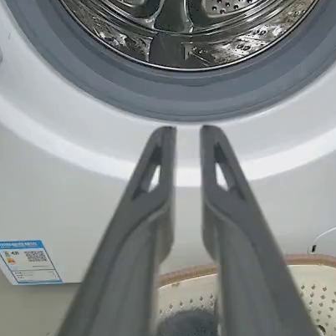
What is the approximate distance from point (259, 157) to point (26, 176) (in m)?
0.268

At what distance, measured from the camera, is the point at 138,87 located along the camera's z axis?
43.9 cm

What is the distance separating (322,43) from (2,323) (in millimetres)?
595

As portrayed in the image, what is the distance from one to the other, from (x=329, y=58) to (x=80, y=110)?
26.1 centimetres

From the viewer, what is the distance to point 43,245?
22.95 inches

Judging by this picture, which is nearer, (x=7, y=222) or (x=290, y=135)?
(x=290, y=135)

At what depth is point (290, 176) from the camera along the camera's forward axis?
0.466 m

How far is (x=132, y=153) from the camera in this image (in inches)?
18.91

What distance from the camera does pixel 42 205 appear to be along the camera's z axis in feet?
1.713

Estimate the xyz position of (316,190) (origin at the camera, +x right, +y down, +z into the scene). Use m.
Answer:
(0.175, 0.027, 0.482)

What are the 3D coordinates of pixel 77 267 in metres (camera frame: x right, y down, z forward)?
(-0.129, 0.141, 0.621)

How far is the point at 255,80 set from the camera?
42.2cm

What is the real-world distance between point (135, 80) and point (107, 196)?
14.6 cm

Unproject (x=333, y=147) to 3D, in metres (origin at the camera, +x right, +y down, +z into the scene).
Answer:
(0.179, -0.021, 0.437)

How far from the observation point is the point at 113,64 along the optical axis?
0.465 metres

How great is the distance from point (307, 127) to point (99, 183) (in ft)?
0.805

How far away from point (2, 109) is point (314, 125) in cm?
33.2

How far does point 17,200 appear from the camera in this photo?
20.37 inches

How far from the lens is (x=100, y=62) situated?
436 mm
